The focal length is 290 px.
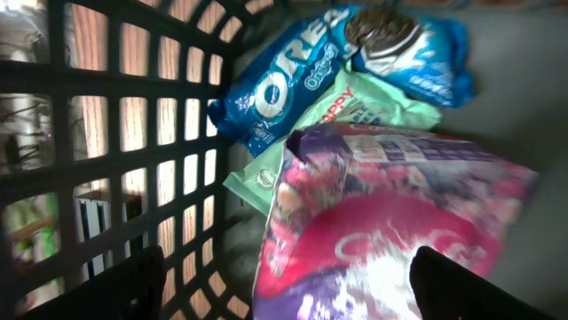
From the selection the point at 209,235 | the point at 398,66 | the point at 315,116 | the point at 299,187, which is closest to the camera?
the point at 299,187

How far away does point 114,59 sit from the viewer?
0.118 meters

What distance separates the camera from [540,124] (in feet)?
0.598

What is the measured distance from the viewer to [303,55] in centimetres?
16.9

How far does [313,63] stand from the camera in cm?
16.7

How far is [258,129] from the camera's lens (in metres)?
0.195

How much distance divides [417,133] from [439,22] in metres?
0.064

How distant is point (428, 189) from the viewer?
0.133 meters

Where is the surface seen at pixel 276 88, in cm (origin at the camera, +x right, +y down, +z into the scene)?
(-0.6, -4.5, 17.9)

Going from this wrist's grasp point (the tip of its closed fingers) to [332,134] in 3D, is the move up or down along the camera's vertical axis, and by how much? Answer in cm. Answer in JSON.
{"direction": "up", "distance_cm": 4.7}

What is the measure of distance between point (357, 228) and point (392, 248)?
2.0 cm

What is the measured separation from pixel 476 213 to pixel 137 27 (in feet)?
0.578

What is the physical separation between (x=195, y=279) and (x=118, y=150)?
0.118 m

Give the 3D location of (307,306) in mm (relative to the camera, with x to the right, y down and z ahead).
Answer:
(11, 78, 154)

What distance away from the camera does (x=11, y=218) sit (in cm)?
9.2

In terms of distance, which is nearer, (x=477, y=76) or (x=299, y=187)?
(x=299, y=187)

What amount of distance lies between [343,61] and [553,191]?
16.3 centimetres

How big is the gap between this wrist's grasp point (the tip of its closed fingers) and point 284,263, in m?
0.057

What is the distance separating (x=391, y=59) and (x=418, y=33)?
19 millimetres

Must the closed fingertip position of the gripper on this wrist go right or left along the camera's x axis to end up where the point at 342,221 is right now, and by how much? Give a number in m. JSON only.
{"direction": "right", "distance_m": 0.027}

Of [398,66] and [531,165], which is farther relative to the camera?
[531,165]

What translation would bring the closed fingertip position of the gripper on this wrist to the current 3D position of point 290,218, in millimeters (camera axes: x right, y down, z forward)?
(3, -6, 44)

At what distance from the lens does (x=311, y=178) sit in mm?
131

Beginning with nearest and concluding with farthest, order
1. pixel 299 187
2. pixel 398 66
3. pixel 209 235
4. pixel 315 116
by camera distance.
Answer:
pixel 299 187 < pixel 398 66 < pixel 315 116 < pixel 209 235

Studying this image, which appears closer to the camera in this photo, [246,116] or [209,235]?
[246,116]

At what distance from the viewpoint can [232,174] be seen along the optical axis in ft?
0.645

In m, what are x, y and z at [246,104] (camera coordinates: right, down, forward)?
(-0.027, -0.037, 0.190)
